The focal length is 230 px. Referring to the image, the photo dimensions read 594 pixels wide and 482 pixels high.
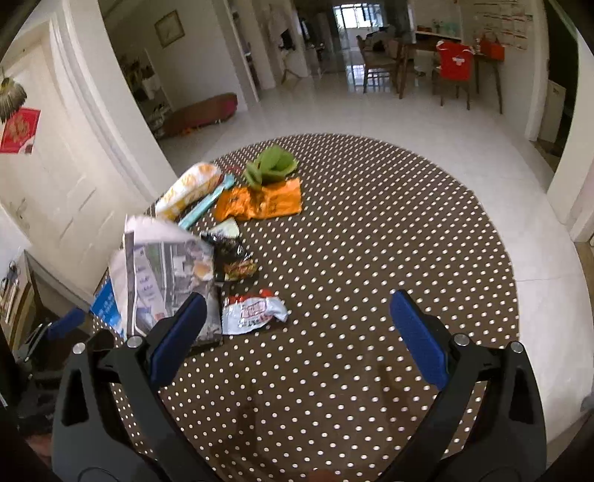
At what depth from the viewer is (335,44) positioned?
360.5 centimetres

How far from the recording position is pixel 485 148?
1430 mm

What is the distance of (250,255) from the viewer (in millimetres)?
249

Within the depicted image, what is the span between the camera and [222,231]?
280 millimetres

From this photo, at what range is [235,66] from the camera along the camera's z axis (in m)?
2.497

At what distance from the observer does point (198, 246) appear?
0.232 meters

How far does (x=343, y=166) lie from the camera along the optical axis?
318 millimetres

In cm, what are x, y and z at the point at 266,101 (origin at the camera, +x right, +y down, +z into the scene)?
(-46.7, -195.1, 306.8)

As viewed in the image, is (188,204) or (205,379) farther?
(188,204)

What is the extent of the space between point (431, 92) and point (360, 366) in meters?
3.551

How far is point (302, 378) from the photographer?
0.507 feet

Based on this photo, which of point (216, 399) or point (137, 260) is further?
point (137, 260)

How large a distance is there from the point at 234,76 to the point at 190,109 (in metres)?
0.809

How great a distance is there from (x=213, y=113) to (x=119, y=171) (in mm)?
1877

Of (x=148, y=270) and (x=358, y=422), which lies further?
(x=148, y=270)

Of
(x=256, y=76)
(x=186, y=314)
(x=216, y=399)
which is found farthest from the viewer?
(x=256, y=76)

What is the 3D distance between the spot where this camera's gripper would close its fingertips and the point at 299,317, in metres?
0.074

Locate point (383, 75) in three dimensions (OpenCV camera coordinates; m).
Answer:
(1.375, -2.480, 2.855)

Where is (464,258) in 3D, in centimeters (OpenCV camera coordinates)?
(16.9, 2.8, 18.5)

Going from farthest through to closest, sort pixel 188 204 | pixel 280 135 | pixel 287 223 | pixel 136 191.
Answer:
pixel 280 135 → pixel 136 191 → pixel 188 204 → pixel 287 223

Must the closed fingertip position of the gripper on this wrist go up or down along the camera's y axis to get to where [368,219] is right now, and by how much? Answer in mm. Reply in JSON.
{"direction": "up", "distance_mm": 49}

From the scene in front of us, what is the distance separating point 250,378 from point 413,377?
0.132m

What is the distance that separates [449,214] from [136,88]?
4433mm

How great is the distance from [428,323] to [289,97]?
3.516 m

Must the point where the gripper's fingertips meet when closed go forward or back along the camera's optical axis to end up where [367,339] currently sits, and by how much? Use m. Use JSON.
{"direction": "forward", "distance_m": 0.035}

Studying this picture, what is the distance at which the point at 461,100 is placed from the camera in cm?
211.8

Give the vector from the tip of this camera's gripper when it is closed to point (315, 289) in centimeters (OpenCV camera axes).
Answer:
(1.6, 1.8, 7.8)
